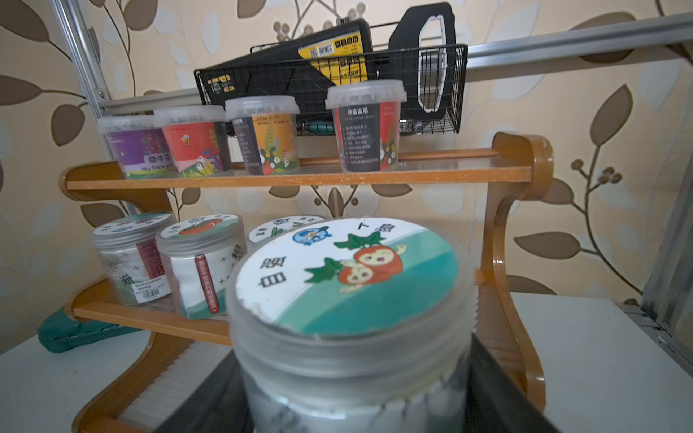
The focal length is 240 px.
- From the wrist cam's point of view, where is the fruit-lidded seed container located at (352, 298) relative to the gripper's aim, horizontally and vertically in cm? A rough figure will do.
- 0 cm to the left, 4 cm up.
- What two moves in the plane normal to the approach direction would put the TCP in line with the lid located at (379, 91) in cm? A rough figure will do.
- 2 cm to the right, 8 cm up.
- depth from camera for the lid located at (379, 91)
In cm, please. A rough figure will do.
- Approximately 18 cm.
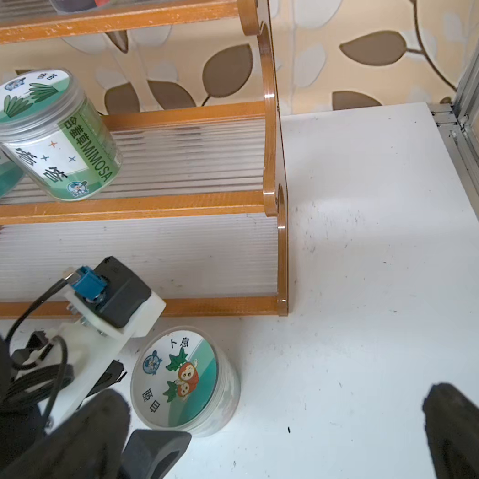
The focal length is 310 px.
- depth from camera for the lid located at (175, 368)
In cm, please. A rough figure will do.
- Approximately 28 cm.
